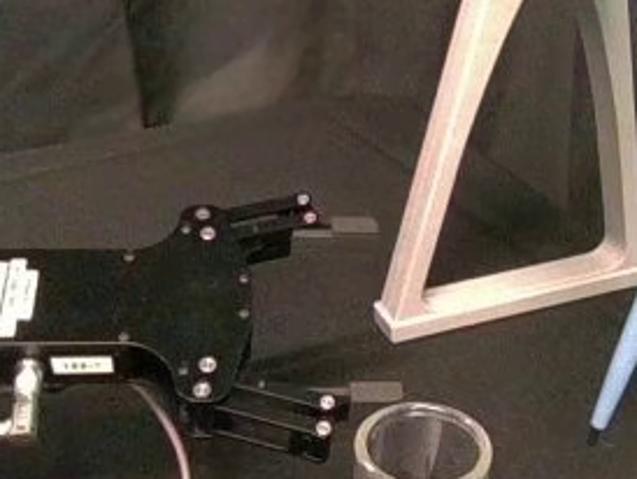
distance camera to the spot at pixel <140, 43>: 72.2 cm
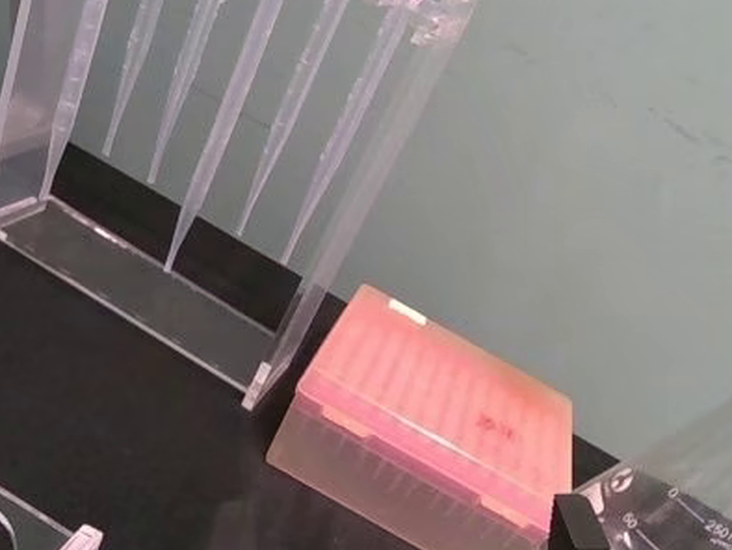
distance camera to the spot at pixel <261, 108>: 70.6 cm
